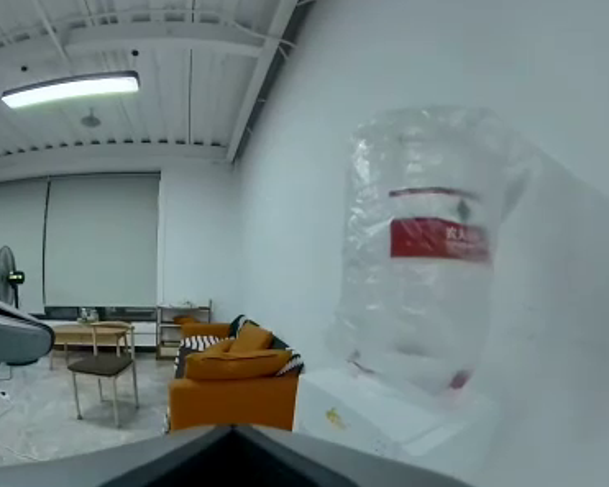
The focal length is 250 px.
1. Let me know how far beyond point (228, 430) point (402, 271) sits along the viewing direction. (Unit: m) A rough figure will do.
around 0.3 m
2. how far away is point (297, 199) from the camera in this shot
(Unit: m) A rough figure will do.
around 1.5 m
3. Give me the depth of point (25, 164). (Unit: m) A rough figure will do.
around 2.2 m
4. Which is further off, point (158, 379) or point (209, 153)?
point (209, 153)
